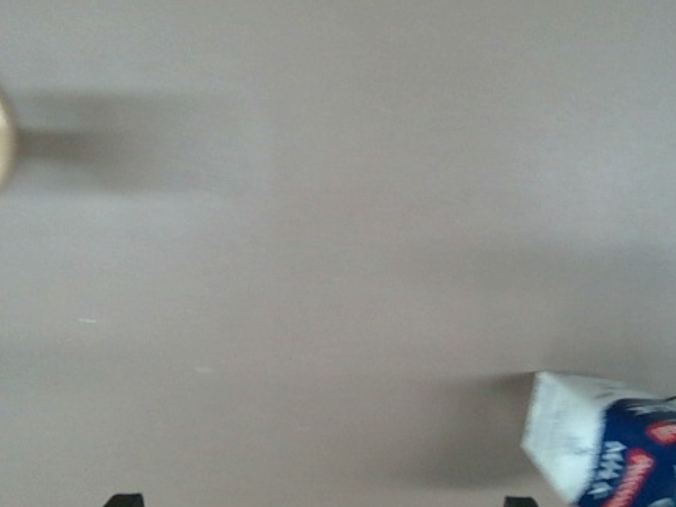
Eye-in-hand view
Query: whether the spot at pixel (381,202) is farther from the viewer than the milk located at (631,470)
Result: yes
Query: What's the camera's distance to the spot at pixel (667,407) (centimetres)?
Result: 37.9
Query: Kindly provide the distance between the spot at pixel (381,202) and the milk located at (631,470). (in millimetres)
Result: 269
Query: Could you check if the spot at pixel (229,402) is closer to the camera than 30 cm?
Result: no
